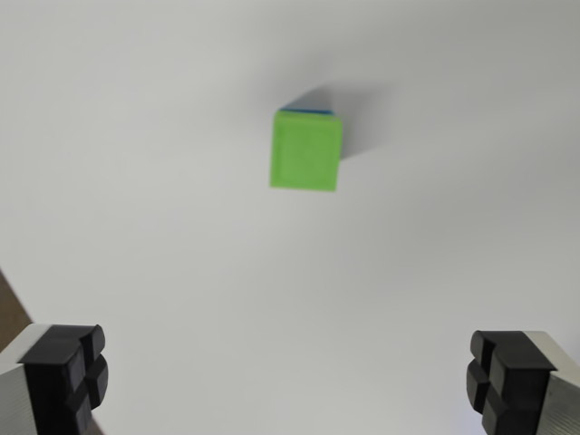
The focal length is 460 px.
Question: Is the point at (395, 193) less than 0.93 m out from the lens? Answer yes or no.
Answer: Yes

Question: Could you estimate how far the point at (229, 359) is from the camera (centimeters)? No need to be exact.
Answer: 54 cm

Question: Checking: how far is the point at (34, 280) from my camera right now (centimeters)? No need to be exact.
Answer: 52 cm

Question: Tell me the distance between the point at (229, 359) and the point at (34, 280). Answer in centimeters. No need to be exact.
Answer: 24 cm

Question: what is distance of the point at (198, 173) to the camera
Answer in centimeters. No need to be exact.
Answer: 47 cm

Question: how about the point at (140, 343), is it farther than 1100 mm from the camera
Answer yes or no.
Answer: No

